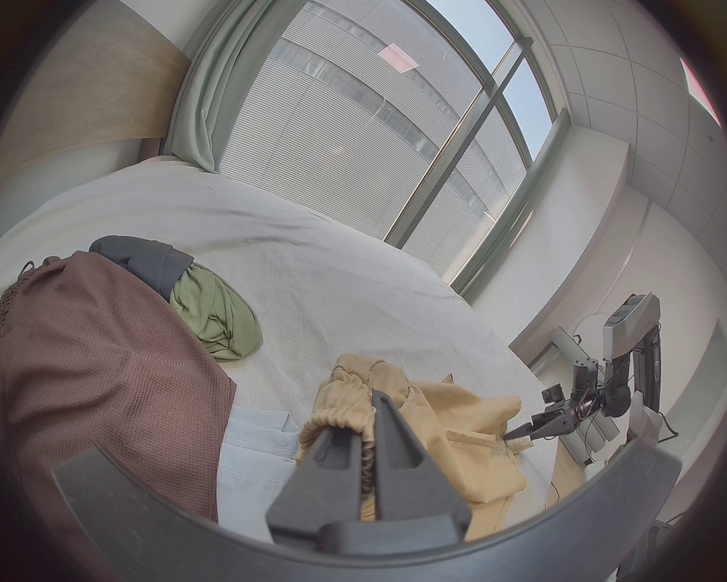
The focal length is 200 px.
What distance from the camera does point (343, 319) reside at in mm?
376

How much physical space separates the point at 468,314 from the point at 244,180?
150.9 cm

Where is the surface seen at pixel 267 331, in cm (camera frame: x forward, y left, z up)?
(25.8, 13.5, -5.7)

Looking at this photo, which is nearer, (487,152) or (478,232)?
(487,152)

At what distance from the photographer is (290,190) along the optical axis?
1.07 m

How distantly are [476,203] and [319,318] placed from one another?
74.54 inches

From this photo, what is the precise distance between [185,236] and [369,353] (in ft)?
1.35

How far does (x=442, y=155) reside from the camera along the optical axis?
1.24 m

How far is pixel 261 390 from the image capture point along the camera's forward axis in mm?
190

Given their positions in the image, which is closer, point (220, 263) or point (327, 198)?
point (220, 263)

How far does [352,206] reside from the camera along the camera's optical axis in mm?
1303

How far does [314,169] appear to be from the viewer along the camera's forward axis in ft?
3.46

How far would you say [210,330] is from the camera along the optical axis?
184mm

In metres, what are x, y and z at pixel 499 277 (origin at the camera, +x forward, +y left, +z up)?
(1.820, -1.448, 0.145)

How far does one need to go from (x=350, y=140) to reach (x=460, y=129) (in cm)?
88.3

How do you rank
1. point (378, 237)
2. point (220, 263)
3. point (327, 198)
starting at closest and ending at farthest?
1. point (220, 263)
2. point (327, 198)
3. point (378, 237)

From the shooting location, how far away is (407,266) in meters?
1.12

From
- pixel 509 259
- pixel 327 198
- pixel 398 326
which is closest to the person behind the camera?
pixel 398 326

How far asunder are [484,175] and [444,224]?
0.61 meters

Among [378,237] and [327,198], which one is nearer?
[327,198]

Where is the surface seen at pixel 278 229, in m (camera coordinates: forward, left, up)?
(0.557, 0.257, 0.188)

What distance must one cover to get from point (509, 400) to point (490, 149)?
1.95 m

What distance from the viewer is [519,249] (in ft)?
5.55
